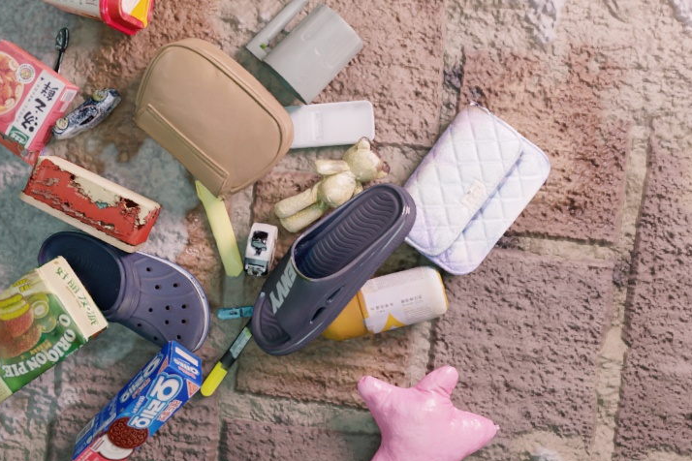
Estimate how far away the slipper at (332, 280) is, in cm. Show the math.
Opposite edges: (398, 186), (257, 345)
True span parallel to the image plane ≈ 26.2 cm
Apparent span = √((398 - 257)² + (345 - 186)²) = 213 px
Focal length ≈ 890 px
Distance from the camera = focal length · true span / apparent span = 890 · 26.2 / 213 = 109.5 cm
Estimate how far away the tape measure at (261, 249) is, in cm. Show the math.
Opposite edges: (265, 223), (256, 276)
True span parallel to the image plane ≈ 7.0 cm
Apparent span = √((265 - 256)² + (276 - 223)²) = 54 px
Distance from the camera = focal length · true span / apparent span = 890 · 7.0 / 54 = 115.4 cm
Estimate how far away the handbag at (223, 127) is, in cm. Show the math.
Opposite edges: (151, 60), (271, 169)
True span parallel to the image plane ≈ 20.8 cm
Apparent span = √((271 - 151)² + (169 - 60)²) = 162 px
Distance from the camera = focal length · true span / apparent span = 890 · 20.8 / 162 = 114.3 cm
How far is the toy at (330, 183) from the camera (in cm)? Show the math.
Opposite edges: (276, 216), (375, 152)
True span parallel to the image plane ≈ 15.2 cm
Apparent span = √((375 - 276)² + (216 - 152)²) = 118 px
Distance from the camera = focal length · true span / apparent span = 890 · 15.2 / 118 = 114.6 cm
